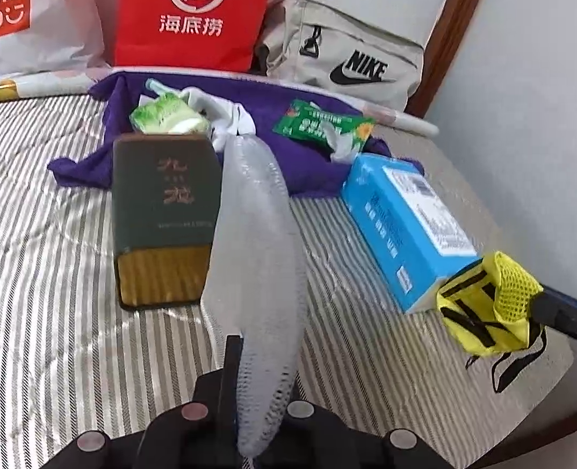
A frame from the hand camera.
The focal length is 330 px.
camera to the green box at [165, 216] distance pls
Report lengths in cm.
Around 17.7cm.
Taking depth into account, what's the distance between the spot at pixel [161, 97] and the green box at [165, 216] in cm?
I get 19.7cm.
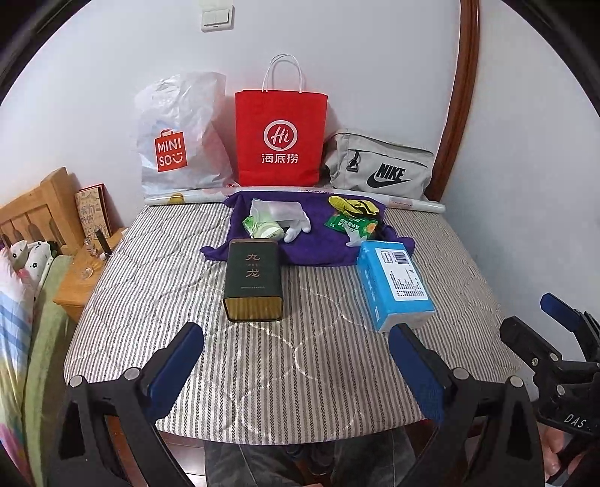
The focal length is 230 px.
camera to the dark tea tin at [253, 285] distance pls
Report lengths in cm.
Around 30.3cm.
Taking depth into account, what's the distance between the dark tea tin at [253, 285] and the white glove at [298, 227] in cm?
I get 20.1cm.
